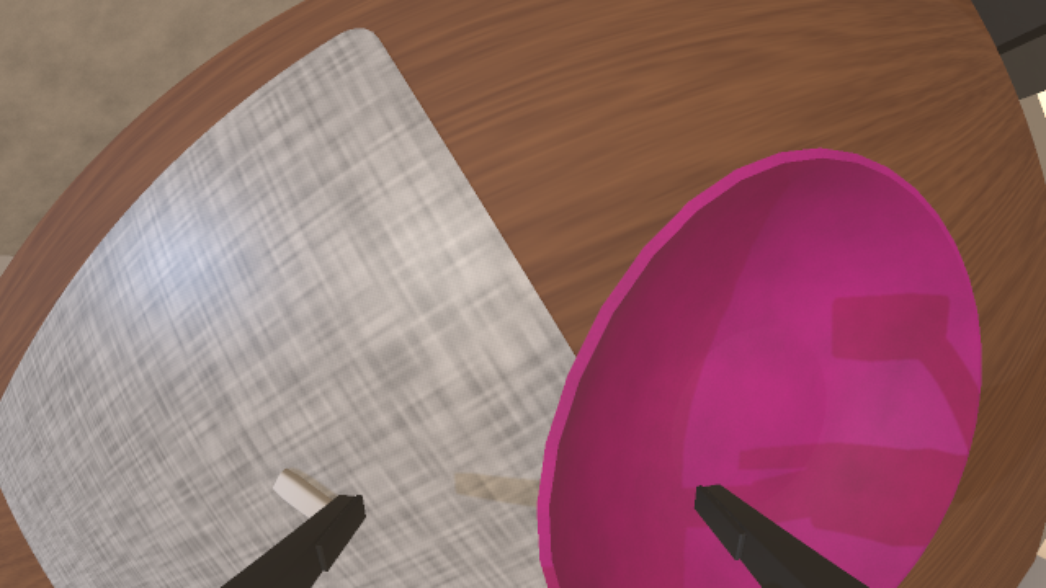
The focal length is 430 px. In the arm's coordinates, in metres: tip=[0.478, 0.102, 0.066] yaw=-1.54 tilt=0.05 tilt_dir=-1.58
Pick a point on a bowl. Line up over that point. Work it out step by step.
Bowl: at (768, 383)
Spot straight below the gripper: (524, 468)
Offset right in the picture ≈ 0.101 m
Offset up in the picture ≈ 0.026 m
Picture right, in the arm's axes = (cos(yaw), sin(yaw)) = (cos(-1.54), sin(-1.54)) = (0.031, -1.000)
Picture up, in the arm's axes = (-sin(yaw), cos(yaw)) = (1.000, 0.031)
Move = offset right × picture right + offset up × picture up = 0.101 × (0.031, -1.000) + 0.026 × (1.000, 0.031) = (0.029, -0.100) m
New position = tip + move = (0.478, 0.102) + (0.029, -0.100) = (0.507, 0.002) m
Distance to move = √(0.029² + (-0.100)²) = 0.104 m
Lined up before the move (within 0.02 m)? 0.104 ≥ 0.02, so no
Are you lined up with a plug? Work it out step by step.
Plug: at (299, 494)
Spot straight below the gripper: (524, 468)
Offset right in the picture ≈ -0.088 m
Offset up in the picture ≈ -0.010 m
Picture right, in the arm's axes = (cos(yaw), sin(yaw)) = (cos(-1.54), sin(-1.54)) = (0.031, -1.000)
Picture up, in the arm's axes = (-sin(yaw), cos(yaw)) = (1.000, 0.031)
Move = offset right × picture right + offset up × picture up = -0.088 × (0.031, -1.000) + (-0.010) × (1.000, 0.031) = (-0.013, 0.088) m
New position = tip + move = (0.478, 0.102) + (-0.013, 0.088) = (0.465, 0.190) m
Distance to move = √((-0.013)² + 0.088²) = 0.089 m
Lined up (within 0.02 m)? 0.089 ≥ 0.02, so no
